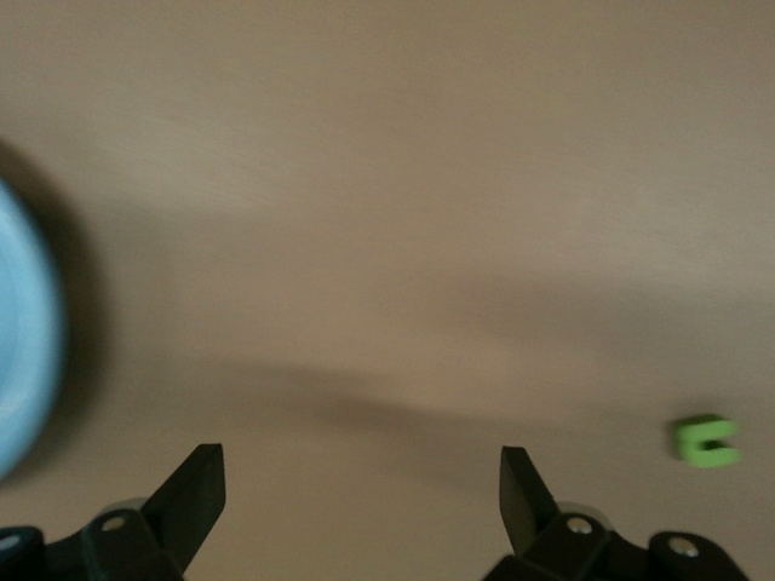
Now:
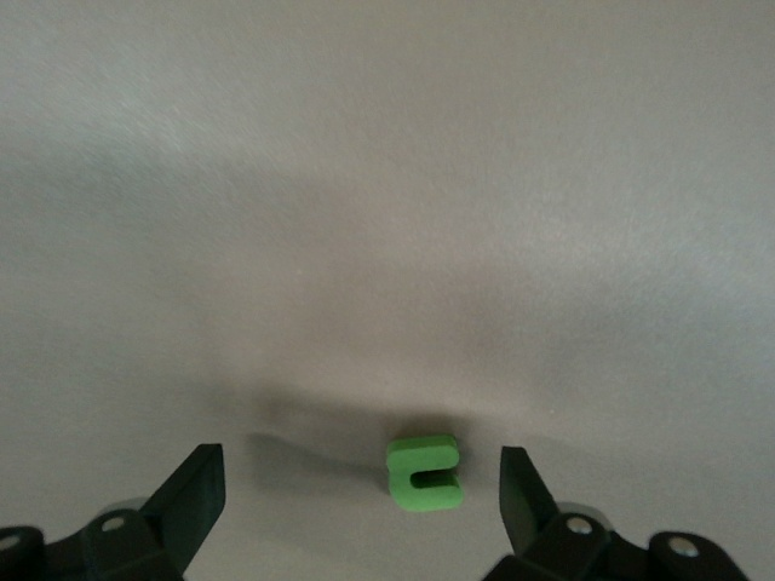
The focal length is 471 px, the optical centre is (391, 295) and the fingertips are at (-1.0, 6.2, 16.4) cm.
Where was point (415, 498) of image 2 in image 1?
[701, 458]
